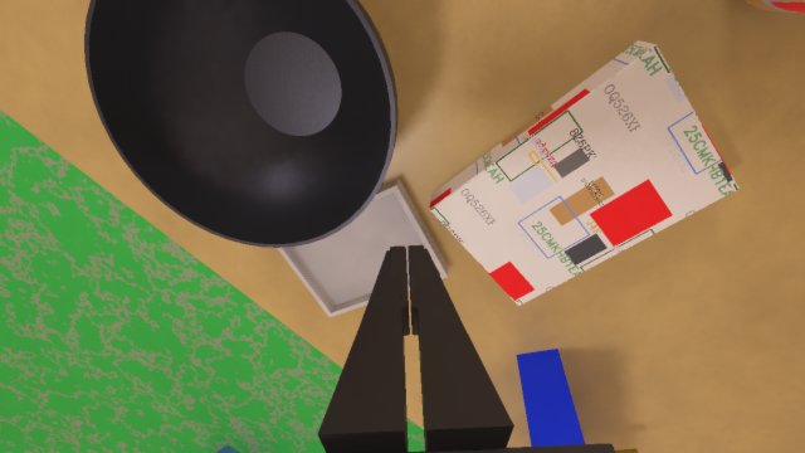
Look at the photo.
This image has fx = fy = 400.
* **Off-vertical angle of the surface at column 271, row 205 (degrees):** 26
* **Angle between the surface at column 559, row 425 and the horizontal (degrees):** 90
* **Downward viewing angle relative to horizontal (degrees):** 60
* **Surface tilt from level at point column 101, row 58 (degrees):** 88
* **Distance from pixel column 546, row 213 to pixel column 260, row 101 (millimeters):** 202
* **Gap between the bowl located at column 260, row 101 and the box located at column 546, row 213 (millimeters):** 49
